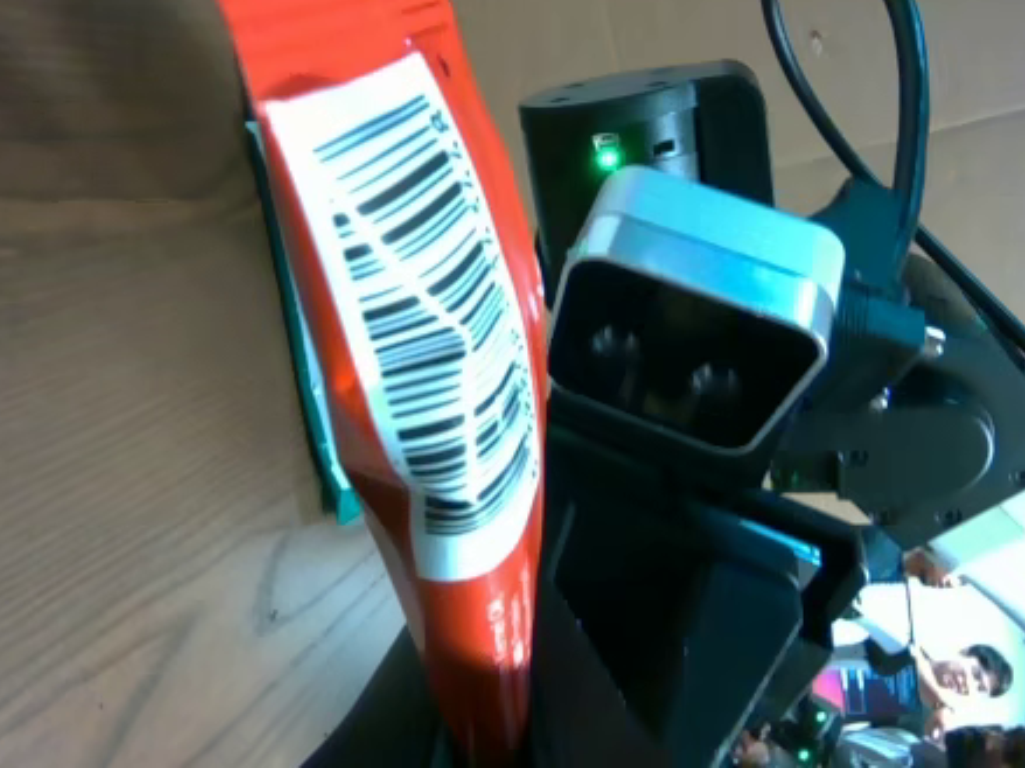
Question: What's the biggest dimension of the barcode, in cm?
Answer: 3.7cm

Question: What's the as-the-crow-flies distance from the barcode @ (370, 136) to the red packet @ (395, 187), in cm?
Answer: 0.4cm

Question: What distance separates the barcode from the camera, in cm?
Answer: 5.2cm

Question: Please tell me the depth of the red packet as seen from the camera. (in cm)
Answer: 5.3cm

